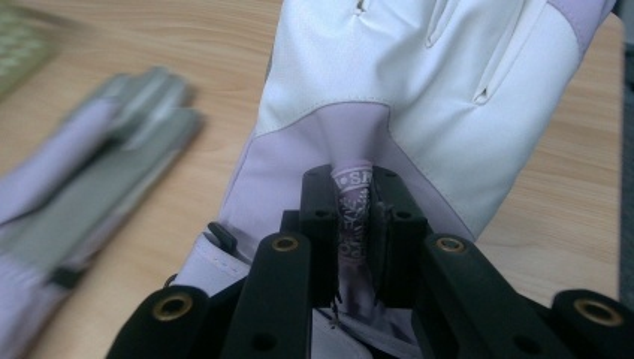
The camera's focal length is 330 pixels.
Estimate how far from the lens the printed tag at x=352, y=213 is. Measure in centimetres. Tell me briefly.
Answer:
Roughly 9.3 cm from the viewpoint.
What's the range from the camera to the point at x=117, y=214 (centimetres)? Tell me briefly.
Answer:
Maybe 22.9 cm.
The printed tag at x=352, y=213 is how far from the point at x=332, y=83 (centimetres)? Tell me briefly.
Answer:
Just about 4.1 cm.
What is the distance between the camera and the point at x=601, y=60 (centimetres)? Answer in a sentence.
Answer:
It's roughly 26.1 cm from the lens.
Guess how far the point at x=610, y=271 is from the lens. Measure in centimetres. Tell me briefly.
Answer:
Around 18.3 cm.
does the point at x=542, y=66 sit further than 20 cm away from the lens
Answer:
no
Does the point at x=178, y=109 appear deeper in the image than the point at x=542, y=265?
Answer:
yes
